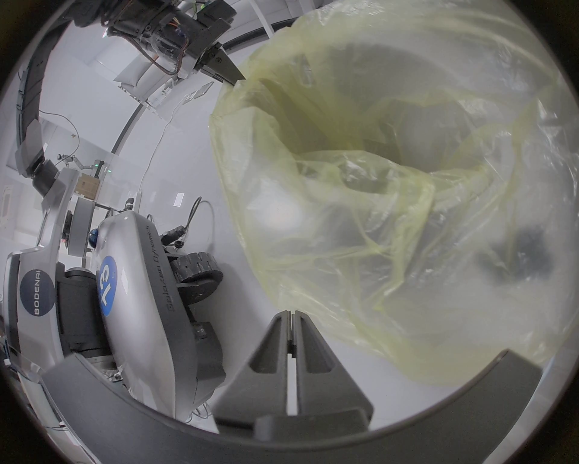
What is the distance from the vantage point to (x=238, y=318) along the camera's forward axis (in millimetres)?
333

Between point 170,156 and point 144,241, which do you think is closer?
point 144,241

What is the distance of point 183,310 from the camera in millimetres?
197

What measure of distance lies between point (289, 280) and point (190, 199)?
43.7cm

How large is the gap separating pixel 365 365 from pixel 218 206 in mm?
523

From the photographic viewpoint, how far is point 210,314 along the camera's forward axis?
360mm

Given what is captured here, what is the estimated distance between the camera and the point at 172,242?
35.6 cm

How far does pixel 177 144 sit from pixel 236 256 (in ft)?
2.329

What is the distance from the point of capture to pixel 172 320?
6.65 inches

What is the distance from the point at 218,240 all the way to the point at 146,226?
18.5 cm

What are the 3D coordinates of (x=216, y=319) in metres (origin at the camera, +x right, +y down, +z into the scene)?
(-0.188, 0.223, 0.351)

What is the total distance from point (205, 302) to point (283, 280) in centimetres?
24.3

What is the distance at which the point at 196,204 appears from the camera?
45.9 centimetres

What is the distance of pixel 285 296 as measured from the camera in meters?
0.296

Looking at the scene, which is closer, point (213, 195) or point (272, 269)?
point (272, 269)

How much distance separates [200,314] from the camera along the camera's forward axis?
0.370 m

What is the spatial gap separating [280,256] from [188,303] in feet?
0.815

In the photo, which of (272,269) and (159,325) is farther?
(272,269)

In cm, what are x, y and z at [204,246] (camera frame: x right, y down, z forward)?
(-24.0, 3.7, 41.0)

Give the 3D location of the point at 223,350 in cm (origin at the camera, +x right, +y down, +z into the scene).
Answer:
(-17.1, 30.5, 32.8)

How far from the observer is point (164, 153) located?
651mm

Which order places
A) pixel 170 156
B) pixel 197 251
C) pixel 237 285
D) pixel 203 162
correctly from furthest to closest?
pixel 170 156
pixel 203 162
pixel 197 251
pixel 237 285

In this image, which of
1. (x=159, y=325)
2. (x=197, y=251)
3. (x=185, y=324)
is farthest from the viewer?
(x=197, y=251)
